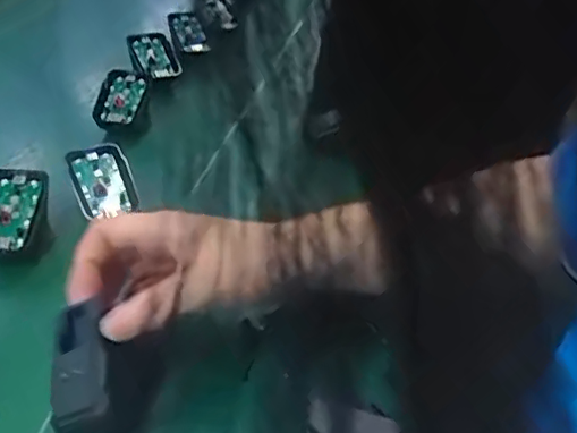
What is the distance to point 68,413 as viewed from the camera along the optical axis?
11.96 inches

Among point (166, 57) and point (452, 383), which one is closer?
point (452, 383)

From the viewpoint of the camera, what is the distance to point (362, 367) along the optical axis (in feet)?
1.276

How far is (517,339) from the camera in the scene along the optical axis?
386 mm

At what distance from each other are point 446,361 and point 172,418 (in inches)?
6.49

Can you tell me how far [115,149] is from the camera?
49.2 centimetres

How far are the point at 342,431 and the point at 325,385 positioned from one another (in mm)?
69

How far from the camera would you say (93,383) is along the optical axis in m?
0.304

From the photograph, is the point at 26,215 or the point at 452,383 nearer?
the point at 452,383

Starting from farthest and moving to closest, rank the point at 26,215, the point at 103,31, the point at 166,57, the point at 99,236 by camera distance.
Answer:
the point at 103,31
the point at 166,57
the point at 26,215
the point at 99,236

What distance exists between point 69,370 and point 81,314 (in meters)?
0.031

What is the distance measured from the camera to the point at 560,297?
388 millimetres

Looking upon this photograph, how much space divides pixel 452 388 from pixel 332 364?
7.0 centimetres

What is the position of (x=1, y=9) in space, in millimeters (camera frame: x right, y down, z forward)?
(-383, -276, 841)

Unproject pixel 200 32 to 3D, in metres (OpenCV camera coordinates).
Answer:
(-0.103, -0.214, 0.748)

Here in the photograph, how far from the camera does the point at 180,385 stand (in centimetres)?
37.1

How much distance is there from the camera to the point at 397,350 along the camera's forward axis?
39.3cm

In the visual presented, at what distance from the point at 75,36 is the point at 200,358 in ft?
2.662

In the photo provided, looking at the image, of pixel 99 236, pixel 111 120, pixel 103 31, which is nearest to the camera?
pixel 99 236

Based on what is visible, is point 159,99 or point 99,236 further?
point 159,99

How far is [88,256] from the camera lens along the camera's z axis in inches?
13.46

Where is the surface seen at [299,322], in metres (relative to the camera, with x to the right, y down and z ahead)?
(0.007, 0.067, 0.403)

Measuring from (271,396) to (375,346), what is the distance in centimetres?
7.2
